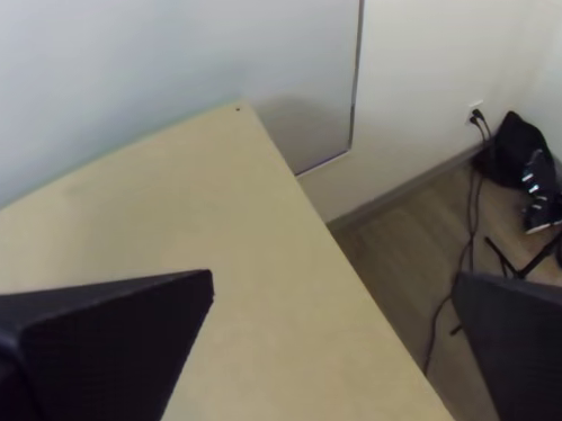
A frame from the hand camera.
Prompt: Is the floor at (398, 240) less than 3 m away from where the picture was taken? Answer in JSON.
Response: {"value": true}

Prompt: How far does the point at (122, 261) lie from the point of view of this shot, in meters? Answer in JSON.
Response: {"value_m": 0.483}

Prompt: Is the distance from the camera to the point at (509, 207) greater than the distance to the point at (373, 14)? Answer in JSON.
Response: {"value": true}

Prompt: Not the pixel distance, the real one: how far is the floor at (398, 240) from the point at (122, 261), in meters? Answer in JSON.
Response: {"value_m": 1.137}

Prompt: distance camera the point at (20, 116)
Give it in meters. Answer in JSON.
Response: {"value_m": 0.505}

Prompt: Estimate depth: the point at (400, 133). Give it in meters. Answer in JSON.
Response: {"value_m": 1.099}

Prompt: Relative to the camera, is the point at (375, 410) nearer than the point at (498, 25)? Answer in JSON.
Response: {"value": true}

